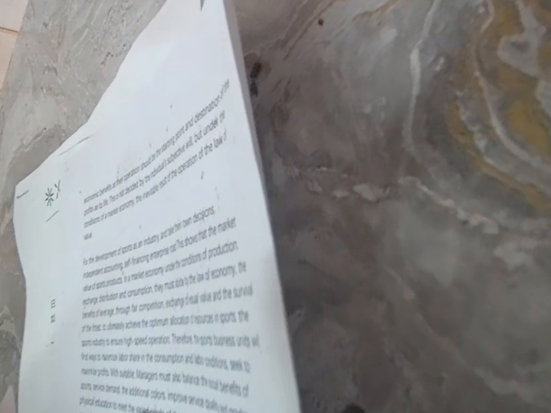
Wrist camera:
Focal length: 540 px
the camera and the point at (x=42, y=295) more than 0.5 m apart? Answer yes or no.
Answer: no
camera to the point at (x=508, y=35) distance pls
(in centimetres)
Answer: 9.4 cm
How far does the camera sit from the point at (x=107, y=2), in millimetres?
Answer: 254 mm
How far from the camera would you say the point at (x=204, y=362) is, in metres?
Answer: 0.163 m
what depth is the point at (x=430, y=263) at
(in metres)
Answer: 0.107 m
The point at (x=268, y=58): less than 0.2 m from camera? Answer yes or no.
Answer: yes
